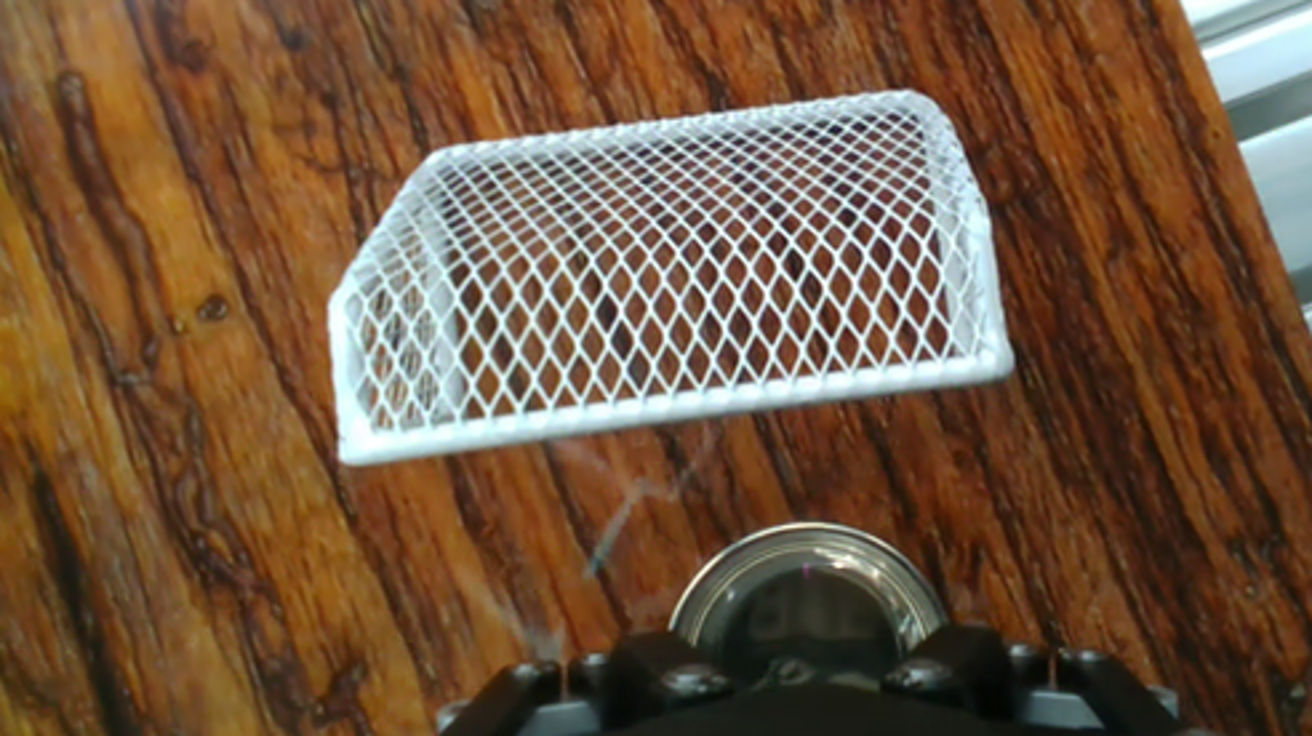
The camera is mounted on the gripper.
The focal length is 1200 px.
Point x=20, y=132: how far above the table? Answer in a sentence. Point x=20, y=132 is 0.000 metres above the table.
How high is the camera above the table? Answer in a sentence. The camera is 0.275 metres above the table.
